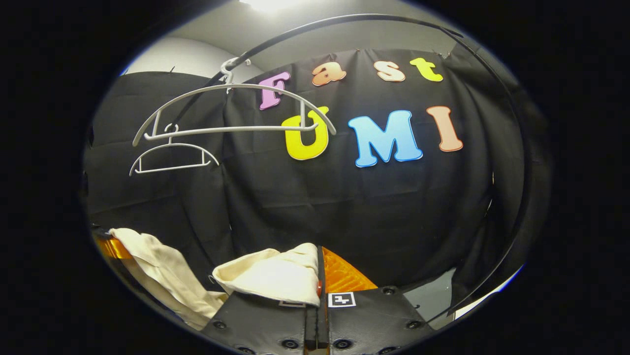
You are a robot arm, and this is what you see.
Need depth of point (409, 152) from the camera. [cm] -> I'd estimate 63.4 cm.
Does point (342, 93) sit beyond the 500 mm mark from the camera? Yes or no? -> Yes
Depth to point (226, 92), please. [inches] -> 40.4 in or so.
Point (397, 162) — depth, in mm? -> About 657 mm.
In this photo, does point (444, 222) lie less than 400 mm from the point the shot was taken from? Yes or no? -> No
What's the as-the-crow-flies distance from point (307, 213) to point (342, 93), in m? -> Around 0.766 m, point to point.
